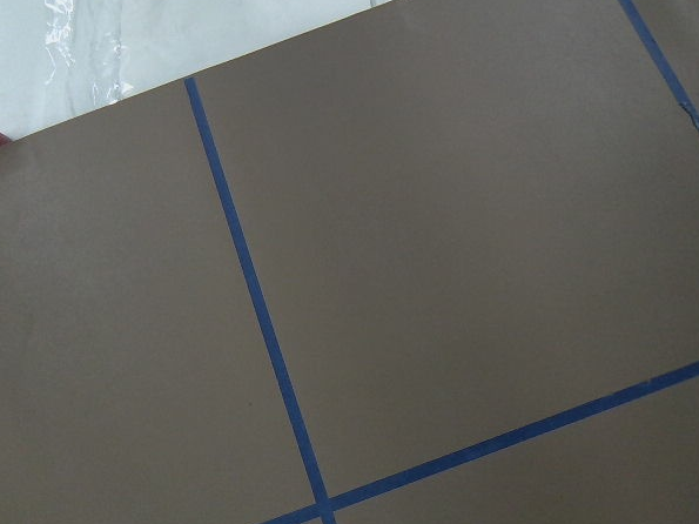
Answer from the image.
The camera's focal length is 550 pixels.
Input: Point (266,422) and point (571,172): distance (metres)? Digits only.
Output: 0.329
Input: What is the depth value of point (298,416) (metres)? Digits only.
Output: 0.438
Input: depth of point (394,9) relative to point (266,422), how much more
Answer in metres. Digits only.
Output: 0.077
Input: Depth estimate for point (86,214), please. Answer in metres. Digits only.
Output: 0.496
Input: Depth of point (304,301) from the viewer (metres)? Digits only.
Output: 0.459
